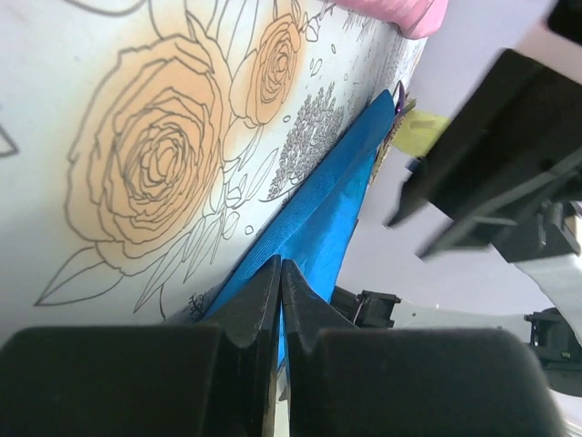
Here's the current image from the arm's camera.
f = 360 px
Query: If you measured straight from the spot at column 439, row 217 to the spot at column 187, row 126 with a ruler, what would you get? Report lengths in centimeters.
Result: 83.1 cm
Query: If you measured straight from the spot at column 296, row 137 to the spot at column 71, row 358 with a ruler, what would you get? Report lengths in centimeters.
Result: 10.7 cm
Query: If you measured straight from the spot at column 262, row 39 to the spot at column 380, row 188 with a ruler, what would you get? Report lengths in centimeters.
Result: 79.1 cm
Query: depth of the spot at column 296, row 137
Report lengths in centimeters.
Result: 12.7 cm
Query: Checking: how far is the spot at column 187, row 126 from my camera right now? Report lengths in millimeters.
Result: 63 mm
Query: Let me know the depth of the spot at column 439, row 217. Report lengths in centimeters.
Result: 80.6 cm
